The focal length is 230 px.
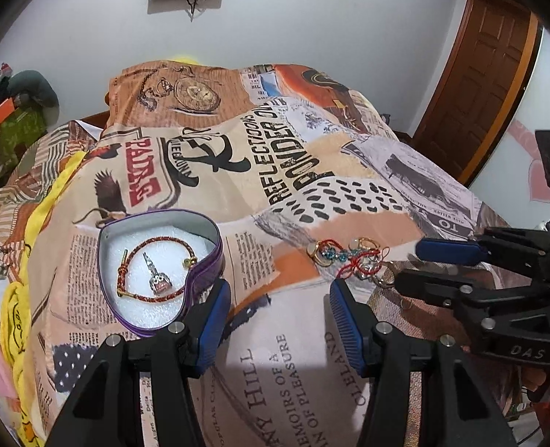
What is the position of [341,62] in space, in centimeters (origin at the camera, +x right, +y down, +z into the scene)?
(45.8, -113.8, 124.6)

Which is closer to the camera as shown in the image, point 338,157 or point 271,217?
point 271,217

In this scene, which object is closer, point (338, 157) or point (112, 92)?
point (338, 157)

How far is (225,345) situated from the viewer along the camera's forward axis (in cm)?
11.9

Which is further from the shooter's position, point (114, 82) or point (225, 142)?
point (114, 82)

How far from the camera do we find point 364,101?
2.042ft

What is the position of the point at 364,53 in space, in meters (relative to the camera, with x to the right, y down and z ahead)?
(0.640, -1.245, 1.193)

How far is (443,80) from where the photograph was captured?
127.6 centimetres

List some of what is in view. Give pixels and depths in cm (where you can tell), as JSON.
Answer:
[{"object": "collage-print cloth", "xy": [280, 163], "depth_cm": 27.3}, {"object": "wooden door", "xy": [475, 75]}, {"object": "purple heart-shaped tin", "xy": [203, 273], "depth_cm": 14.8}, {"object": "silver charm", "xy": [158, 281], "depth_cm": 13.6}, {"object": "red braided bracelet", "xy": [152, 262]}]

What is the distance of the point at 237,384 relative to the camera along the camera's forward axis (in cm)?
9.4

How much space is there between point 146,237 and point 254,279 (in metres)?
0.09

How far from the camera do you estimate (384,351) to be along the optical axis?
0.06m

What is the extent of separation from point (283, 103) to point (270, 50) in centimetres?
107.7

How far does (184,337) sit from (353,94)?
30.45 inches

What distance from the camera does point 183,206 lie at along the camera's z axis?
0.708 feet

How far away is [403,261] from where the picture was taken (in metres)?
0.16

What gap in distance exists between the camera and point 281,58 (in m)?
1.16

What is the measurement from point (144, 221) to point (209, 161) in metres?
0.11
